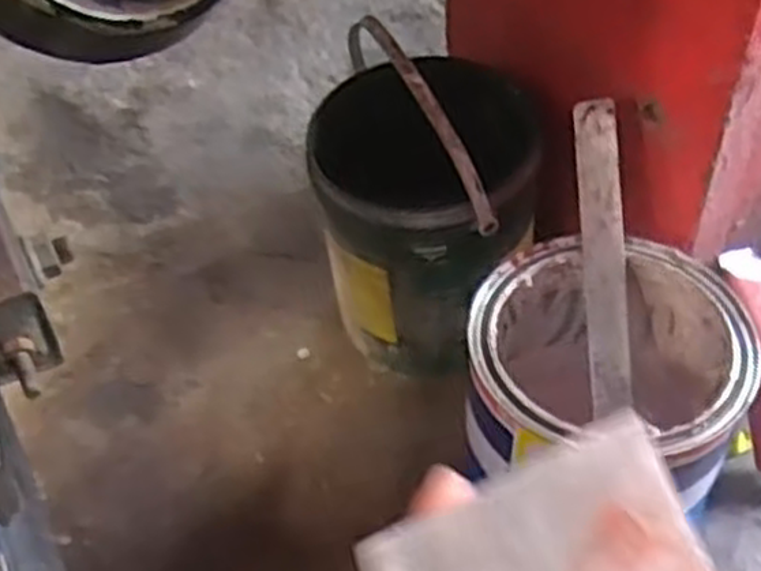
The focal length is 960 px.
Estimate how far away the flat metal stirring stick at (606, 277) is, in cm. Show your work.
Edge pixels: (594, 98), (612, 413)
True size ~ 20.0 cm
Size in pixels = sqrt((612 - 594)**2 + (413 - 98)**2) = 316 px
Distance = focal length * true size / size in pixels = 960 * 20.0 / 316 = 60.8 cm
